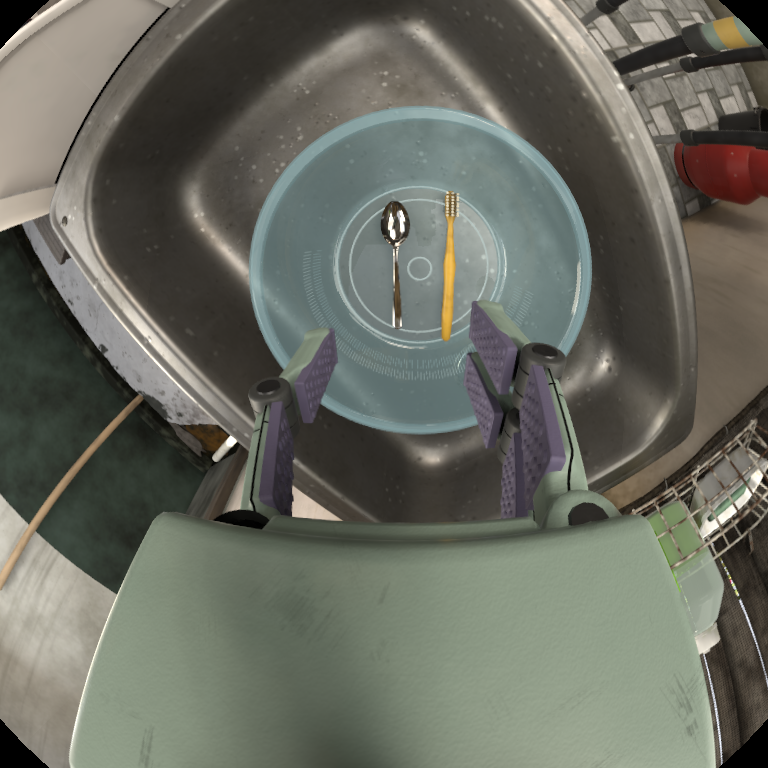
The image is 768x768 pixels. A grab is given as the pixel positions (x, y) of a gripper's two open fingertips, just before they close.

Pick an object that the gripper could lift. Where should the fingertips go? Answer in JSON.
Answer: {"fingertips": [[382, 266], [409, 267]]}

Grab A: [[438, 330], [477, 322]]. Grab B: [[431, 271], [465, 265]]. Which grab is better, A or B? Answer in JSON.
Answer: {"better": "B", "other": "off_balance"}

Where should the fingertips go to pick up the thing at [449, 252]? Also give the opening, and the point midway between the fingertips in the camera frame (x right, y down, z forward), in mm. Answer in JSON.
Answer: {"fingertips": [[432, 267], [464, 268]], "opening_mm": 34, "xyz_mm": [67, -121, 299]}

